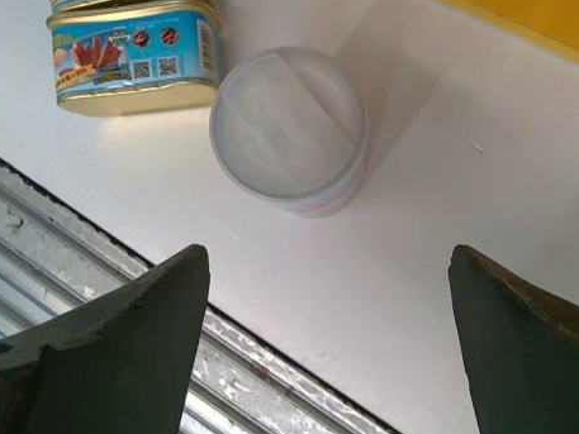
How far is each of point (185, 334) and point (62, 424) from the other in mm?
57

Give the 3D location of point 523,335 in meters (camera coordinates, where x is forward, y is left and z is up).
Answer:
(0.091, -0.045, -0.023)

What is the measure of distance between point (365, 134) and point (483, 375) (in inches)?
4.47

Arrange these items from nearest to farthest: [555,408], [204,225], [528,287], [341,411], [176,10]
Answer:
[555,408]
[528,287]
[176,10]
[341,411]
[204,225]

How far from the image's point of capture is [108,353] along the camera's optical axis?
85mm

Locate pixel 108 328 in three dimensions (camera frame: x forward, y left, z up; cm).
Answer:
(8.9, 3.1, -1.9)

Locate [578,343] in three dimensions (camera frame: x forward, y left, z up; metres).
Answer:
(0.075, -0.046, -0.020)

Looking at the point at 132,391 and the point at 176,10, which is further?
the point at 176,10

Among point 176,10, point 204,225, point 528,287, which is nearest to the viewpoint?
point 528,287

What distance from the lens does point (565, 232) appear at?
0.30m

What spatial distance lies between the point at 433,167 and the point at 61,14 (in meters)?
0.24

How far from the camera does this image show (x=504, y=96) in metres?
0.31

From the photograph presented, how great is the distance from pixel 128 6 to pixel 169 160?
97 millimetres

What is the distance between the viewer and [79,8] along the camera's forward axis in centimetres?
29.9

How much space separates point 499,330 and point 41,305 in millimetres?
316

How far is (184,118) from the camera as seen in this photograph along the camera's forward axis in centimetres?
33.7

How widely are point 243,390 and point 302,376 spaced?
38mm

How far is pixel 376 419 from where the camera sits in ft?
1.01

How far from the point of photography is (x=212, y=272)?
1.077 feet

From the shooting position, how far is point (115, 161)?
0.34 meters

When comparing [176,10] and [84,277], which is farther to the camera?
[84,277]

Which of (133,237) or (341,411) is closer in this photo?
(341,411)

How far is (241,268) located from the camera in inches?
12.82
